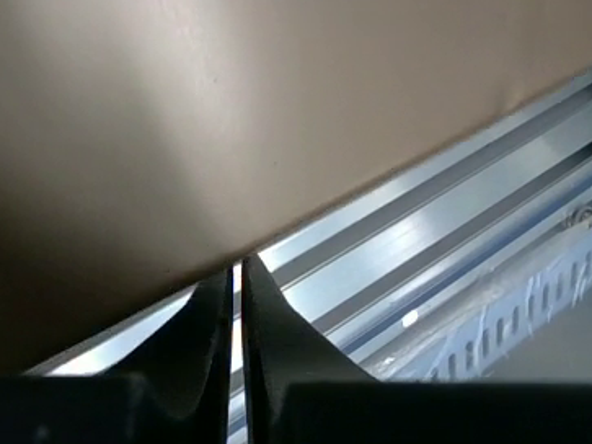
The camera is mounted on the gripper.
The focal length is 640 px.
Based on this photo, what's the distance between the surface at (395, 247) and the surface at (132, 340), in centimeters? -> 10.3 cm
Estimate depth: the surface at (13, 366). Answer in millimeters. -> 108 mm
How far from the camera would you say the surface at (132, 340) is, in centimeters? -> 18.5 cm
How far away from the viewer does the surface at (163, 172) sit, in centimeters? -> 11.6 cm
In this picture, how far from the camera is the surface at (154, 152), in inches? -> 4.5 in
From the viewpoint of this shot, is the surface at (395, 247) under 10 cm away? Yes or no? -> no
